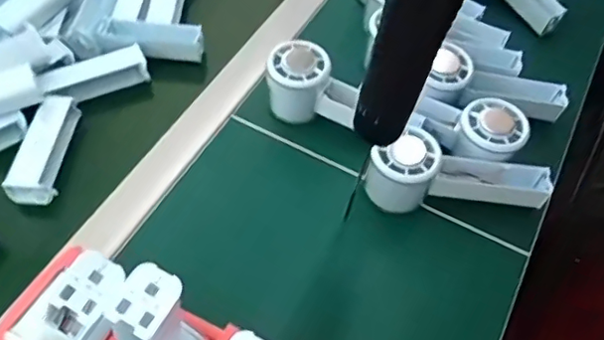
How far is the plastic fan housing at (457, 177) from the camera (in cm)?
47.5
